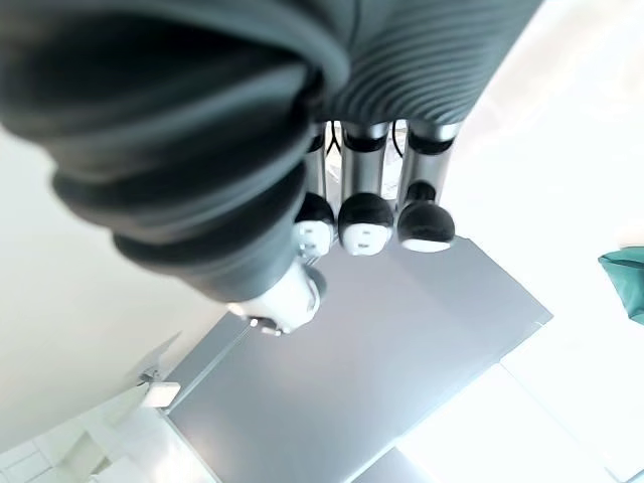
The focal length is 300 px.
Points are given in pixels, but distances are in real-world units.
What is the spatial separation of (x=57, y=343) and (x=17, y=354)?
0.256 ft

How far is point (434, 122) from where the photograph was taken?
95 millimetres

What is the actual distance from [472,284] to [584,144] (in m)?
1.023

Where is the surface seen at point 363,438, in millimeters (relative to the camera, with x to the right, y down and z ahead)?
(232, 862, 1415)

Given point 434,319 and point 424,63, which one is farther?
point 434,319

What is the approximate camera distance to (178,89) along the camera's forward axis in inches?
1.81

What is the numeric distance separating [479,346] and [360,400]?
58.5 centimetres

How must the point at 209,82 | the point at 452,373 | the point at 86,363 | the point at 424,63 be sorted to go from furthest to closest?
the point at 452,373
the point at 86,363
the point at 424,63
the point at 209,82

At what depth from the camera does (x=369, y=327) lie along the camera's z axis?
4.642 feet

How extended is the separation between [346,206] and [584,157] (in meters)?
0.487

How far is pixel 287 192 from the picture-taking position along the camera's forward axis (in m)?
0.073

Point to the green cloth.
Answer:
[630,283]

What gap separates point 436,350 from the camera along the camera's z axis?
1.369 m

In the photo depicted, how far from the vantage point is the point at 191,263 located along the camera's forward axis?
0.070 meters

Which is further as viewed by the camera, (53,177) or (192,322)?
(192,322)

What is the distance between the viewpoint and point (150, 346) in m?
1.046

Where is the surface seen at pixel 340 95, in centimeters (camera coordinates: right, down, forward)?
(0.7, -4.1, 7.8)

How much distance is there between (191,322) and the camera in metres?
1.115
